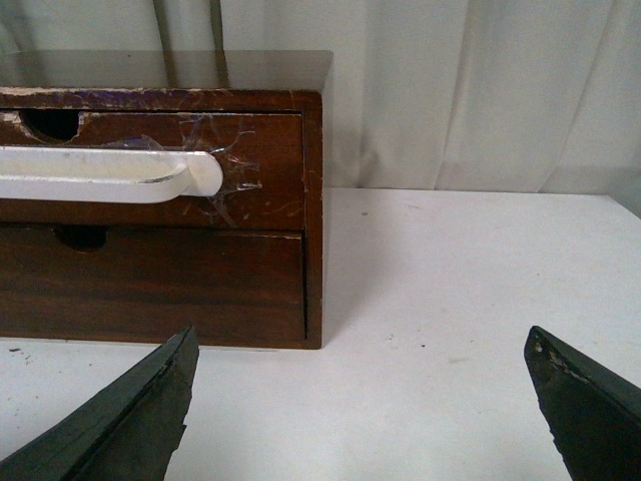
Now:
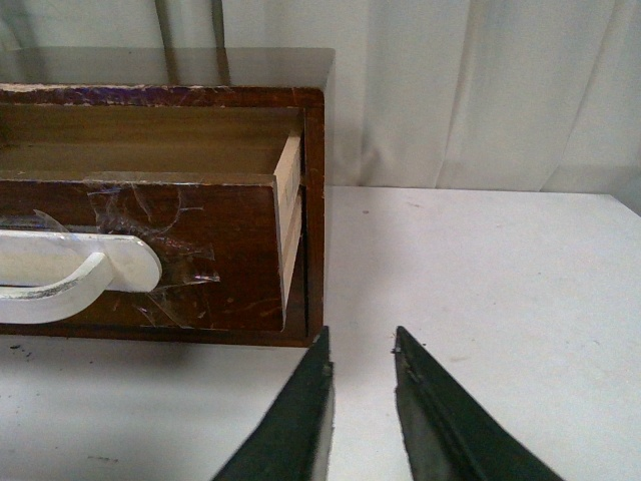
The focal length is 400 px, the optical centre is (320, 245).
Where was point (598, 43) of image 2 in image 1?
[595, 45]
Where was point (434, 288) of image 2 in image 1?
[432, 289]
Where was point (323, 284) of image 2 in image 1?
[321, 285]
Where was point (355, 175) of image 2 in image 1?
[353, 177]
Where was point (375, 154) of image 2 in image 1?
[373, 156]
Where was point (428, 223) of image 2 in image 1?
[426, 225]
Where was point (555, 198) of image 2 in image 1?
[553, 199]
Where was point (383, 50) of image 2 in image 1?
[381, 52]
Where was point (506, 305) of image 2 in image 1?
[504, 306]
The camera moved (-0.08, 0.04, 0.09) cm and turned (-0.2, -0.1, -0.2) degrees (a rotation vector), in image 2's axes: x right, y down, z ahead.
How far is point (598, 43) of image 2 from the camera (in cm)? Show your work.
Same point in image 1: (595, 45)
Lens distortion: small
With the camera's turn undone = (595, 45) rotated by (0.2, 0.1, 0.2) degrees = (597, 44)
Parallax in x = 597 - 598 = -1 px, too small to triangulate
Depth ≈ 51.8 cm
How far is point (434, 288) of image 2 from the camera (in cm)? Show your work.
Same point in image 1: (432, 289)
Lens distortion: small
With the camera's turn undone = (432, 289) rotated by (0.2, 0.1, 0.2) degrees = (433, 288)
Parallax in x = 433 - 434 = -1 px, too small to triangulate
Depth ≈ 43.5 cm
